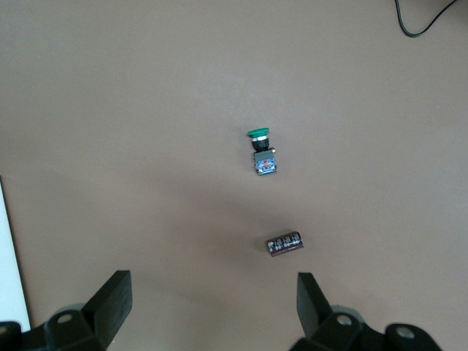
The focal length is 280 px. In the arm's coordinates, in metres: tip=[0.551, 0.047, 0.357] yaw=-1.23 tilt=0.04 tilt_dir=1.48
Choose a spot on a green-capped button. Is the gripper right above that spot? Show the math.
Green-capped button: at (262, 153)
Spot straight below the gripper: (234, 189)
Offset right in the image ≈ 0.050 m
Offset up in the image ≈ 0.066 m
Image right, in the arm's axes = (cos(yaw), sin(yaw)) = (cos(-1.23), sin(-1.23)) = (0.334, -0.942)
Image up, in the arm's axes = (-sin(yaw), cos(yaw)) = (0.942, 0.334)
Move = offset right × image right + offset up × image up = 0.050 × (0.334, -0.942) + 0.066 × (0.942, 0.334) = (0.079, -0.025) m
New position = tip + move = (0.551, 0.047) + (0.079, -0.025) = (0.630, 0.022) m
Distance to move = √(0.079² + (-0.025)²) = 0.083 m
Lined up (within 0.02 m)? 0.083 ≥ 0.02, so no
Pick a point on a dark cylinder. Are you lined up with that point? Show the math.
Dark cylinder: at (285, 243)
Spot straight below the gripper: (234, 189)
Offset right in the image ≈ 0.090 m
Offset up in the image ≈ -0.098 m
Image right, in the arm's axes = (cos(yaw), sin(yaw)) = (cos(-1.23), sin(-1.23)) = (0.334, -0.942)
Image up, in the arm's axes = (-sin(yaw), cos(yaw)) = (0.942, 0.334)
Move = offset right × image right + offset up × image up = 0.090 × (0.334, -0.942) + (-0.098) × (0.942, 0.334) = (-0.062, -0.118) m
New position = tip + move = (0.551, 0.047) + (-0.062, -0.118) = (0.489, -0.071) m
Distance to move = √((-0.062)² + (-0.118)²) = 0.133 m
Lined up (within 0.02 m)? 0.133 ≥ 0.02, so no
